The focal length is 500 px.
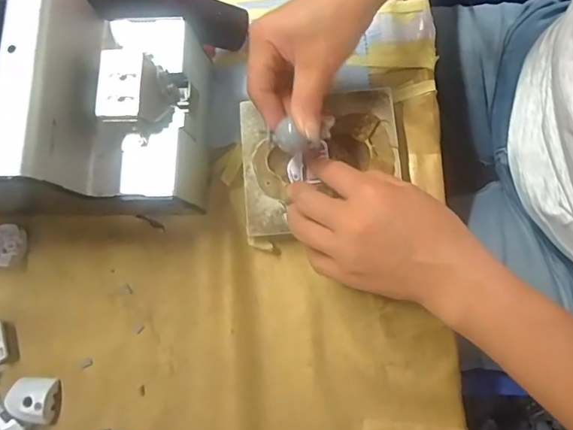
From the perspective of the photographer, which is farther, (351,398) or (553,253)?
(553,253)

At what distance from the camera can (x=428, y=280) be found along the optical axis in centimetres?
28.5

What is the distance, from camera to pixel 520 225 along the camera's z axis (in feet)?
1.464

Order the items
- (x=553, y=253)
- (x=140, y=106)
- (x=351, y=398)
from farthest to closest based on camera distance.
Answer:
(x=553, y=253)
(x=351, y=398)
(x=140, y=106)

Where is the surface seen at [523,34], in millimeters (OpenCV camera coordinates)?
(241, -184, 476)

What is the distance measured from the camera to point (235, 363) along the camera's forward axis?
37.4 centimetres

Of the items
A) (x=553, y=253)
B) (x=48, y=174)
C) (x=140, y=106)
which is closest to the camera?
(x=48, y=174)

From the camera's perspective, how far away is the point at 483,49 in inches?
18.97

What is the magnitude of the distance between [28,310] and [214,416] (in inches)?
6.71

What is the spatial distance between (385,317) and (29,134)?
25.8 cm

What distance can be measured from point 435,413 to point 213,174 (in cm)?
24.0

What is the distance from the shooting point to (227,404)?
372mm

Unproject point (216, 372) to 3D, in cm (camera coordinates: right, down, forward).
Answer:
(-5.0, 11.4, 37.5)

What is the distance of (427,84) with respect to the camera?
384mm

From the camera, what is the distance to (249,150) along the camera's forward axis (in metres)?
0.370

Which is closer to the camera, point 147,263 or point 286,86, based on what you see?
point 286,86

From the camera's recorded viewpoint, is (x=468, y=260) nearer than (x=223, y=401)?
Yes

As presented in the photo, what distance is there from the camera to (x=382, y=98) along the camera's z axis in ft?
1.190

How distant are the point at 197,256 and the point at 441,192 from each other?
0.194 metres

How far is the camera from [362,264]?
0.962ft

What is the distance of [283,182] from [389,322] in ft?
0.422

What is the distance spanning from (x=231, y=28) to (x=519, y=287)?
0.267m

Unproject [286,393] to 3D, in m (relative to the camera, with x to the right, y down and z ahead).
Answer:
(0.001, 0.128, 0.370)
